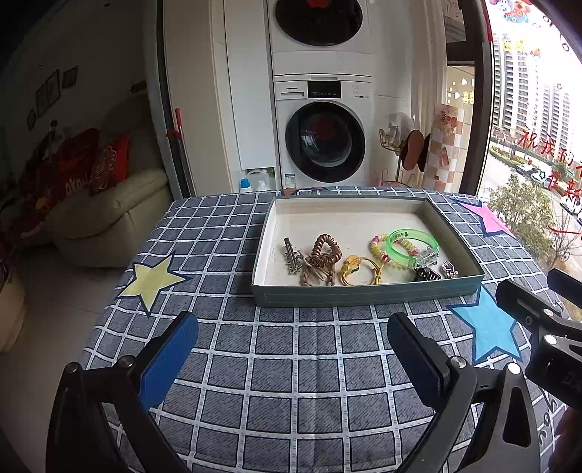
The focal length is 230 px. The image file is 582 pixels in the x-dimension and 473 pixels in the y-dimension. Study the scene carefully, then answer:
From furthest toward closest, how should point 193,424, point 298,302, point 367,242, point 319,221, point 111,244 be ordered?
point 111,244 > point 319,221 > point 367,242 > point 298,302 > point 193,424

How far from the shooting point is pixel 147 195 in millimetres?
994

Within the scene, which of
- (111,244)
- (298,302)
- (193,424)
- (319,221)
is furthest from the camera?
(111,244)

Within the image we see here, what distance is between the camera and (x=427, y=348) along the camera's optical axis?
2.52 inches

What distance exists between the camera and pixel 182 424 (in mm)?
135

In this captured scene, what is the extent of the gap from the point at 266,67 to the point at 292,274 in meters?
1.320

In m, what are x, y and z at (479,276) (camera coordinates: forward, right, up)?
(0.207, 0.232, -0.046)

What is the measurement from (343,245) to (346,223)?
6.2 cm

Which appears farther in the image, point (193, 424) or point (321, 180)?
point (321, 180)

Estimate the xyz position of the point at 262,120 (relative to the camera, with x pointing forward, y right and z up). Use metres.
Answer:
(1.274, -0.178, 0.720)

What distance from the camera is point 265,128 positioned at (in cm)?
130.6

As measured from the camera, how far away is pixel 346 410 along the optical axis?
0.482ft

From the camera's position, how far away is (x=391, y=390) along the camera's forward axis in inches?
6.10

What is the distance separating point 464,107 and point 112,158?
2.239 meters

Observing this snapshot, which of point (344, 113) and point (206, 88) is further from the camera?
point (344, 113)

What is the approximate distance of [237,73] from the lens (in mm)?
1090

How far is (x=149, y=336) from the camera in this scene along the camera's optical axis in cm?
21.3

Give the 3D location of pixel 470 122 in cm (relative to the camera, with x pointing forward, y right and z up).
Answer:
(83.2, 96.7, 63.6)

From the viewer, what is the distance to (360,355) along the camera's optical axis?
190 mm

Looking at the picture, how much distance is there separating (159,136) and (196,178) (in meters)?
0.341

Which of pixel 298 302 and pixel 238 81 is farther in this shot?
pixel 238 81

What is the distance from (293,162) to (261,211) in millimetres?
1063

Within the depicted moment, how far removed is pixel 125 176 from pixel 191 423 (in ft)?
5.149
